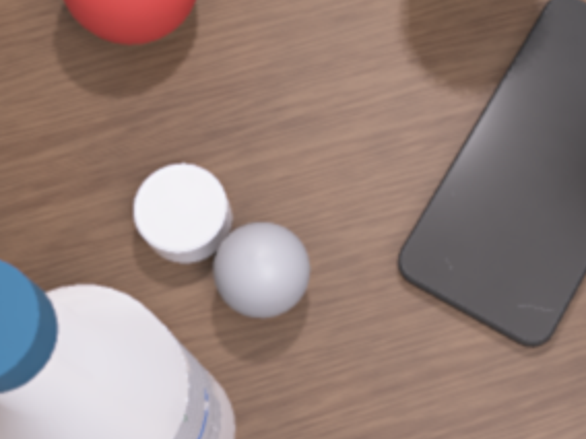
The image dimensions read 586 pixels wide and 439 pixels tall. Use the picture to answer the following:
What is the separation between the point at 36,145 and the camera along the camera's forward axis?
552 millimetres

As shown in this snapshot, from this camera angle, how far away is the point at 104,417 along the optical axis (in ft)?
1.148

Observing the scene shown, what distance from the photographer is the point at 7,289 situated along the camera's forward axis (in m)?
0.292

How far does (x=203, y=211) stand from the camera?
516mm

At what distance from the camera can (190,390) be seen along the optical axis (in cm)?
40.4

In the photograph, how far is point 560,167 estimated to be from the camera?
1.706 ft

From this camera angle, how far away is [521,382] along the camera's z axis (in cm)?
50.4

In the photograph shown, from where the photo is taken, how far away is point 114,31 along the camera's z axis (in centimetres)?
52.6
